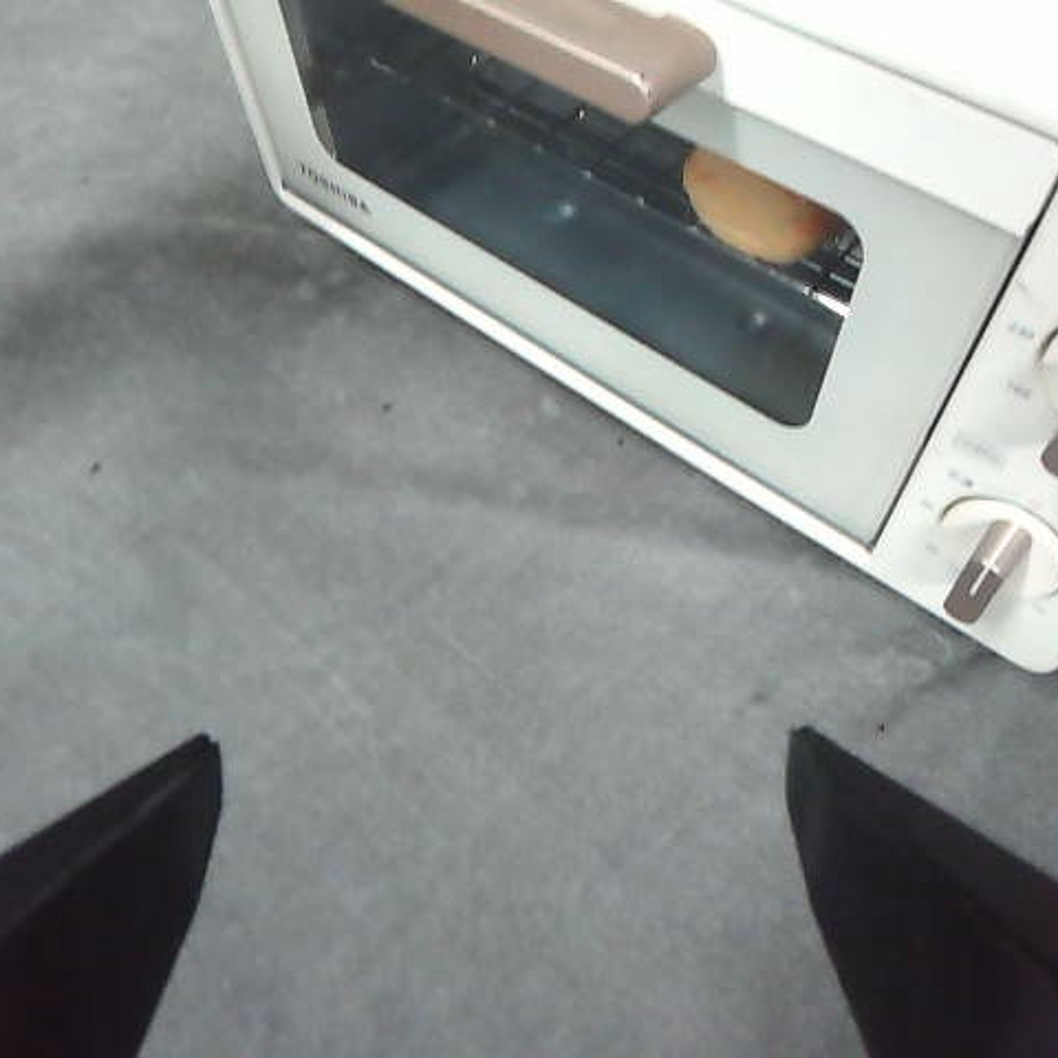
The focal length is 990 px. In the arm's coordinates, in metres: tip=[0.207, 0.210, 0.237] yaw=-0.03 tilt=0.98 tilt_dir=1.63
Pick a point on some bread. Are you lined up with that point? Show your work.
Bread: at (801, 225)
Where the gripper would land if lowered vertically: (585, 1035)
Offset right in the image: about 0.075 m
Offset up in the image: about 0.192 m
Image right, in the arm's axes = (cos(yaw), sin(yaw)) = (cos(-0.03), sin(-0.03)) = (1.000, -0.030)
Image up, in the arm's axes = (-sin(yaw), cos(yaw)) = (0.030, 1.000)
Move = offset right * image right + offset up * image up = 0.075 * (1.000, -0.030) + 0.192 * (0.030, 1.000) = (0.081, 0.190) m
Goal = tip + move = (0.207, 0.210) + (0.081, 0.190) = (0.288, 0.400) m
Distance to move = sqrt(0.081^2 + 0.190^2) = 0.207 m
Lined up (within 0.02 m)? 0.207 >= 0.02, so no
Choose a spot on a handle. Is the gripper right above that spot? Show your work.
Handle: at (613, 56)
Where the gripper would land if lowered vertically: (585, 1035)
Offset right in the image: about 0.021 m
Offset up in the image: about 0.171 m
Image right, in the arm's axes = (cos(yaw), sin(yaw)) = (cos(-0.03), sin(-0.03)) = (1.000, -0.030)
Image up, in the arm's axes = (-sin(yaw), cos(yaw)) = (0.030, 1.000)
Move = offset right * image right + offset up * image up = 0.021 * (1.000, -0.030) + 0.171 * (0.030, 1.000) = (0.026, 0.170) m
Goal = tip + move = (0.207, 0.210) + (0.026, 0.170) = (0.233, 0.380) m
Distance to move = sqrt(0.026^2 + 0.170^2) = 0.172 m
Lined up (within 0.02 m)? 0.172 >= 0.02, so no
